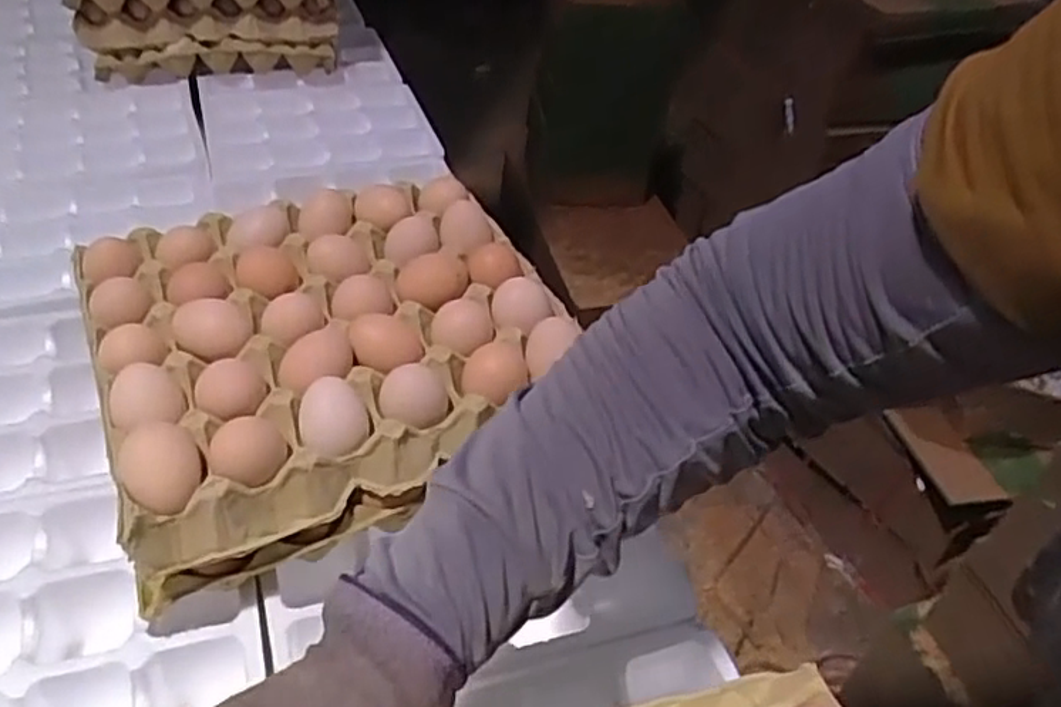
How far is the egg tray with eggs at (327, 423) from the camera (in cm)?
55.1
